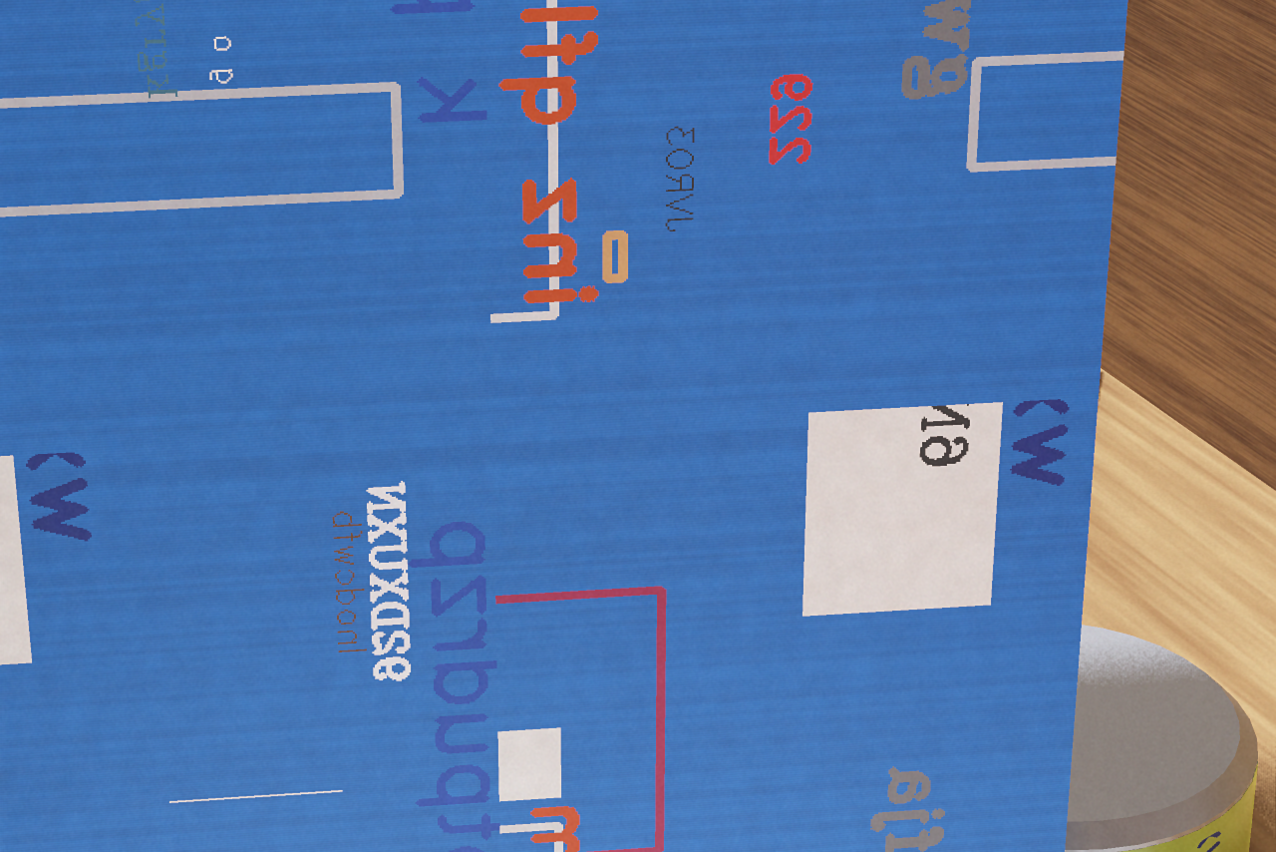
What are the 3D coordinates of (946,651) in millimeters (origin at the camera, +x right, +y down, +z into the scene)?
(52, 38, 582)

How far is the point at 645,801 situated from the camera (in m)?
0.588

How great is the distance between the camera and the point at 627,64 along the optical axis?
1.723 ft

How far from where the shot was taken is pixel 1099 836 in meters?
0.673

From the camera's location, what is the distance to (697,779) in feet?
1.927

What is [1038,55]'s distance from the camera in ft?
1.748

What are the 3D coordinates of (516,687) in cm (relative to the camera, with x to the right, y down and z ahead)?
(-2.0, 4.4, 57.4)

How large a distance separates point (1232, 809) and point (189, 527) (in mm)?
243

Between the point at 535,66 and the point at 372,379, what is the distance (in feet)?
0.192

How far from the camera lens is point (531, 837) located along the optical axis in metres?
0.589

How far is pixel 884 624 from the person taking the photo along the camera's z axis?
57.7cm

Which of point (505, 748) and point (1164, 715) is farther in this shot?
point (1164, 715)

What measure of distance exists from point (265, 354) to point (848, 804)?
134 mm

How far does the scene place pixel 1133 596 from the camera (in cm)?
82.2

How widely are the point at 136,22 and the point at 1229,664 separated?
0.371m

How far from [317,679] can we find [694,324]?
0.088 metres

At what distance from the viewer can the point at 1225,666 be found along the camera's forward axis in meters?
0.793

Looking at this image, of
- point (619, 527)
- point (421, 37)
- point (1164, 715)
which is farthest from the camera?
point (1164, 715)

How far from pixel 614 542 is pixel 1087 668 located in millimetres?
192

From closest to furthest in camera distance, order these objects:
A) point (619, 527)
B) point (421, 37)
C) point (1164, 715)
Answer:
point (421, 37), point (619, 527), point (1164, 715)

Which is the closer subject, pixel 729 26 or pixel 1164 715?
pixel 729 26

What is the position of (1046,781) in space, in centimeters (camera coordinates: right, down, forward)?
(7.1, 6.2, 59.7)
